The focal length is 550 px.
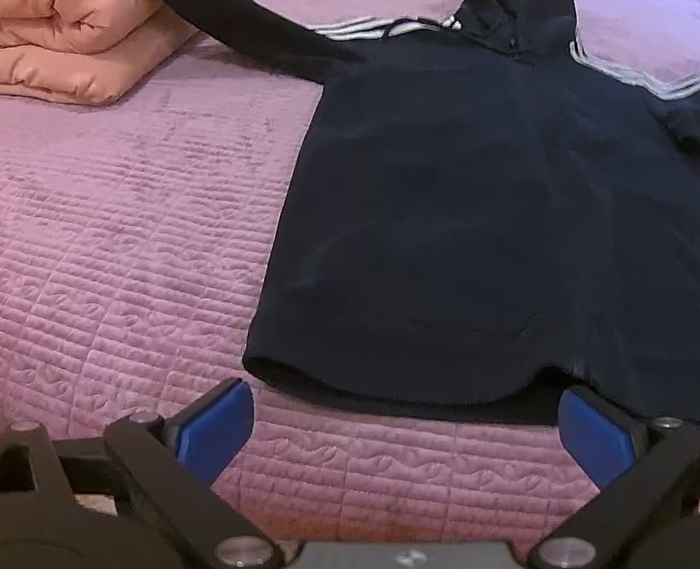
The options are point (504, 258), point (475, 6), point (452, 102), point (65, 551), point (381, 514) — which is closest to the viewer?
point (65, 551)

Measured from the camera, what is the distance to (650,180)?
22.72 inches

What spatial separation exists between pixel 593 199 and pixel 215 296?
390 mm

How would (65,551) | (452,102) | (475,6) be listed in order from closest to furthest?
(65,551) < (452,102) < (475,6)

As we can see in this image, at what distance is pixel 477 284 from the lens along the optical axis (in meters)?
0.450

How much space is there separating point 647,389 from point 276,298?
300mm

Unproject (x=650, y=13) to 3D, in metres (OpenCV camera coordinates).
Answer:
(0.718, -0.657, 1.083)

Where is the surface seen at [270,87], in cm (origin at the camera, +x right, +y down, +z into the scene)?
(-10.4, -24.6, 66.4)

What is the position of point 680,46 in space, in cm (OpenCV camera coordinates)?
(70.2, -51.0, 95.8)

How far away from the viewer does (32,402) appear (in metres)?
0.368

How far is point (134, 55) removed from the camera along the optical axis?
0.607 meters

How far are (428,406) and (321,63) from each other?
0.490 meters

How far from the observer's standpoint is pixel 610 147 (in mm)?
608

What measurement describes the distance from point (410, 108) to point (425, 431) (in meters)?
0.398

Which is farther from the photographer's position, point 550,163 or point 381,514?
point 550,163

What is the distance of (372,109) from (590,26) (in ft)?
2.122

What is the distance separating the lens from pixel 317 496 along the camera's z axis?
1.134 feet

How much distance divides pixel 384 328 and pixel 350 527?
0.150 meters

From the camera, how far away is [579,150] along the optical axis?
59.8 cm

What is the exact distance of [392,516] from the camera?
340 millimetres

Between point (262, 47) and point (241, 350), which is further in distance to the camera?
point (262, 47)

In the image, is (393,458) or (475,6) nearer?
(393,458)

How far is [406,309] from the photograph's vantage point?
428 mm
